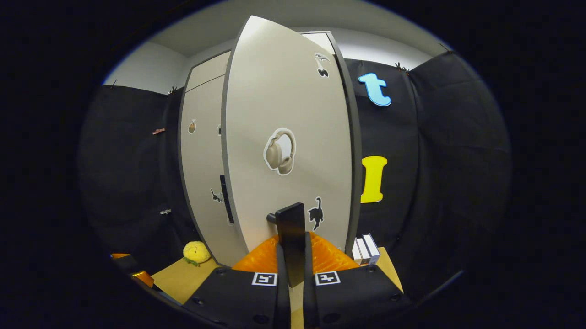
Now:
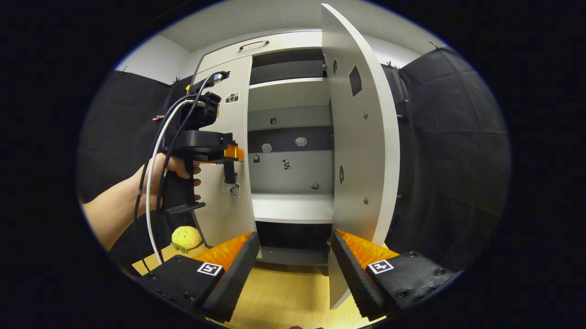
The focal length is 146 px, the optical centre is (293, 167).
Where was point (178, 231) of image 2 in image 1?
[189, 247]
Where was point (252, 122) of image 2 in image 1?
hidden
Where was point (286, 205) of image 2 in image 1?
hidden
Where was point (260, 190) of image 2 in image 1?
hidden
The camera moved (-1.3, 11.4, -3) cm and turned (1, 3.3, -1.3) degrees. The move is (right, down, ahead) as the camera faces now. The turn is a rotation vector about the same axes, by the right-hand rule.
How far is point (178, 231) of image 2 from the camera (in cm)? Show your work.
In image 1: (189, 247)
Lens distortion: too large to triangulate
Estimated depth ≈ 53.8 cm
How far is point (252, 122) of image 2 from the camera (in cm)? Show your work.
In image 1: hidden, so can't triangulate
Estimated depth ≈ 64.3 cm
